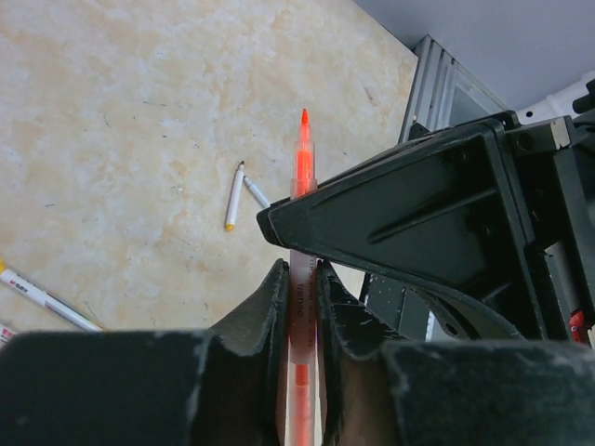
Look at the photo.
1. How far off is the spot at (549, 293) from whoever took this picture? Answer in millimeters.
130 mm.
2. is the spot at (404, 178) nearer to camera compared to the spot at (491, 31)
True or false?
True.
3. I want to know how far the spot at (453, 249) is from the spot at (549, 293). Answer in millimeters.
36 mm.
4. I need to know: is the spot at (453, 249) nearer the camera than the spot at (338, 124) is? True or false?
True.
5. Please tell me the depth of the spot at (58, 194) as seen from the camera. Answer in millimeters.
337 mm.
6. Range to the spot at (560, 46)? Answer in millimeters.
641 mm.
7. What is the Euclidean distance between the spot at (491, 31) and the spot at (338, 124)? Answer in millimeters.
372 mm.
